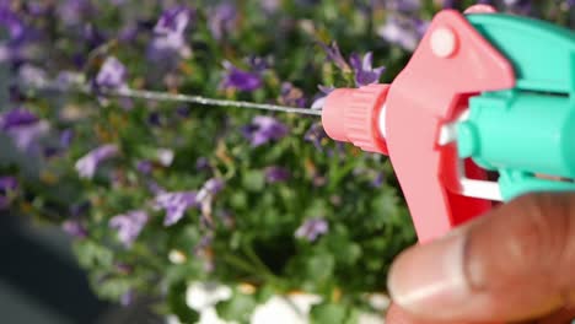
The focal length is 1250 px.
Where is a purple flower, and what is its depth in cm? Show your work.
Position in the image: (171, 34)
Opposite edges: (161, 59), (181, 6)
Size in the image = sqrt((181 - 161)^2 + (59 - 6)^2) = 57 px
Real size ≈ 2.3 cm
Depth = focal length * real size / size in the image = 1250 * 2.3 / 57 = 50.4 cm
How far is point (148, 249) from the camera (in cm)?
54.3
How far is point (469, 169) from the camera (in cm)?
33.2
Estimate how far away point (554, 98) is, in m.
0.30
